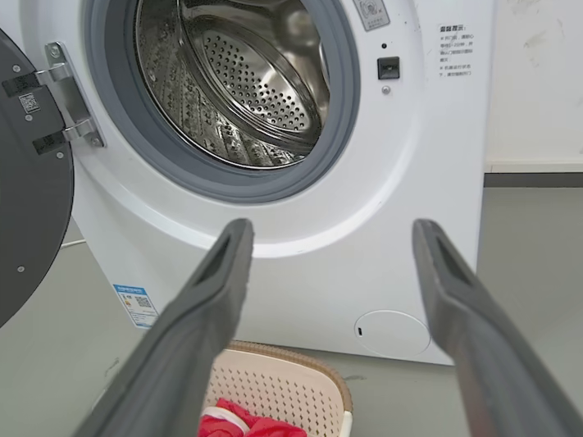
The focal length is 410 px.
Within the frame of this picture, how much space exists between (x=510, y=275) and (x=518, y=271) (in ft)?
0.08

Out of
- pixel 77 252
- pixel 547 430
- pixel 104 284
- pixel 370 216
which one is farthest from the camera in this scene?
pixel 77 252

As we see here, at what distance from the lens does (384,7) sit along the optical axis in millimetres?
373

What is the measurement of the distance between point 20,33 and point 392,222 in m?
0.51

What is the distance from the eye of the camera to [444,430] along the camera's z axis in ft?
1.84

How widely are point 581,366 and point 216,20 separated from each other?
88.7cm

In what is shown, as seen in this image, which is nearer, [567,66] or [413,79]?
[413,79]

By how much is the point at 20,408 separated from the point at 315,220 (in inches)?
25.36

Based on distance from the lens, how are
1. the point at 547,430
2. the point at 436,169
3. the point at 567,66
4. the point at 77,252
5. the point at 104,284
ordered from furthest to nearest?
the point at 77,252
the point at 104,284
the point at 567,66
the point at 436,169
the point at 547,430

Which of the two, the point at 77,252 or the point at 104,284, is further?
the point at 77,252

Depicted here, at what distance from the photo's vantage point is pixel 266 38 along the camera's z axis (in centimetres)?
80.5

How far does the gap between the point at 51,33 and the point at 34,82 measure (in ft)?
0.22

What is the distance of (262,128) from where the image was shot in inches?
32.94

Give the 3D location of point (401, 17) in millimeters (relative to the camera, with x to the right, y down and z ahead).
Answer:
(104, -192, 373)

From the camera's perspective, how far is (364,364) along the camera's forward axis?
2.229 ft

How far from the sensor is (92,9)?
47.6 cm

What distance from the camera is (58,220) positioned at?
0.55 meters

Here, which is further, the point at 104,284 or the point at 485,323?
the point at 104,284

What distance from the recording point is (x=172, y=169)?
57.9cm

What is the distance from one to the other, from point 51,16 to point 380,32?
0.40m

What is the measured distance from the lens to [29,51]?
51.4cm

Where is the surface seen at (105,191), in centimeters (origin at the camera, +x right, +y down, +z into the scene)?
(-27.2, -4.0, 61.3)

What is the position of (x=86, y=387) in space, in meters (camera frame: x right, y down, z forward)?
(-0.368, 0.304, 0.758)
